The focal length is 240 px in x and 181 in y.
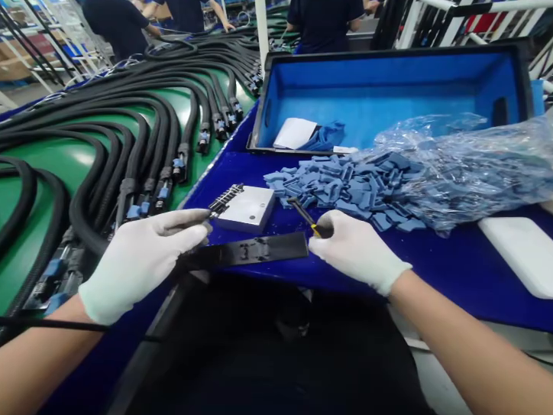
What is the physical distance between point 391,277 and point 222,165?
0.48 m

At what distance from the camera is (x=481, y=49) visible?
62.1 cm

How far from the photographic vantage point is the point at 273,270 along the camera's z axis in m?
0.41

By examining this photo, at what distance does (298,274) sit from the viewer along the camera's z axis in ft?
1.40

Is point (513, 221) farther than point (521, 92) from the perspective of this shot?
No

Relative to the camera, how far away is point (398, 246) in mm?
431

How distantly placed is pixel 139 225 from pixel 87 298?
0.308 ft

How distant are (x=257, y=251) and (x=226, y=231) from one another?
193 mm

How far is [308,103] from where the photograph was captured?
0.76 m

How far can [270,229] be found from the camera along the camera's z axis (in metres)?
0.46

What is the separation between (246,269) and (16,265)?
1.681ft

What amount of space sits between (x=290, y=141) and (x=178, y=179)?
1.246ft

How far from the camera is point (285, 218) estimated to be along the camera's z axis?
0.48 m

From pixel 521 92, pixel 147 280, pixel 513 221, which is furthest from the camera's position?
pixel 521 92

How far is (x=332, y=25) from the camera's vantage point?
1.44 meters

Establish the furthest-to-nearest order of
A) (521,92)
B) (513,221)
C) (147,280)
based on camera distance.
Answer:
(521,92), (513,221), (147,280)

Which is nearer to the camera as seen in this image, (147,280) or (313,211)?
(147,280)

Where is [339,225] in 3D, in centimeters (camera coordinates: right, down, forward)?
(8.4, 3.0, 34.0)

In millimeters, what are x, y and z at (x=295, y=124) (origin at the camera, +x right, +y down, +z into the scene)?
(59, -354, 751)

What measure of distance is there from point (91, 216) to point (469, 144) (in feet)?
2.64

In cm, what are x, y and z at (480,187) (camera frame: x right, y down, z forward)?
(30.9, -4.2, 39.4)

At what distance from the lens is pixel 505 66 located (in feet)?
2.00
